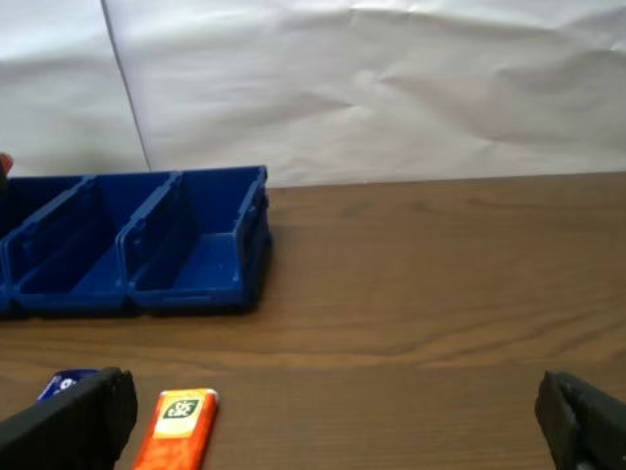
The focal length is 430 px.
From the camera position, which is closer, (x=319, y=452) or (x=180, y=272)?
(x=319, y=452)

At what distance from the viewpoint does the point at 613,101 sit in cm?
51.0

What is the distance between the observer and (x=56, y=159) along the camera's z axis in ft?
1.970

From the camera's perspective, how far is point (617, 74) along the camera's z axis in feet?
1.621

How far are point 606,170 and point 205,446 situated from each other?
590 mm

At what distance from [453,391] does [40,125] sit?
58.7 cm

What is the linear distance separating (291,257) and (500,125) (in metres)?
0.313

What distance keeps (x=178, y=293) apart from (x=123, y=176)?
0.179 meters

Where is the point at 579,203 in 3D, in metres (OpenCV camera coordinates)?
(0.324, -0.039, 0.507)

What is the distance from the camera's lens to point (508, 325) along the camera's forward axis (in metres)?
0.341

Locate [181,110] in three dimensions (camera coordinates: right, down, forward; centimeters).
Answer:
(-16.3, -15.5, 55.3)

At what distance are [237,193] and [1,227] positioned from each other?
24.3 cm

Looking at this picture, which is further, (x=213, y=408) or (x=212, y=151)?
(x=212, y=151)

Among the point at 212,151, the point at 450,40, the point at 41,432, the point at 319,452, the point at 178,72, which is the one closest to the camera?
the point at 41,432

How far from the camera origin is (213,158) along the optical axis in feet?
1.906

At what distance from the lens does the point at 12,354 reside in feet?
1.203

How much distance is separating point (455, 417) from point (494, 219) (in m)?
0.281

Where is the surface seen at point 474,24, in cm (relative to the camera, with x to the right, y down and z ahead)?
(18.1, -23.6, 47.6)

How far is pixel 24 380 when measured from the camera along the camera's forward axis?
1.115ft

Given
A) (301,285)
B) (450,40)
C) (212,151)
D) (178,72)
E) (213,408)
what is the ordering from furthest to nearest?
(212,151)
(178,72)
(450,40)
(301,285)
(213,408)

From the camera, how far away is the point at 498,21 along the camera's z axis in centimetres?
47.3

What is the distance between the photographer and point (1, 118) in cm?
57.9

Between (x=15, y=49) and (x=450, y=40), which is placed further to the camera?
(x=15, y=49)
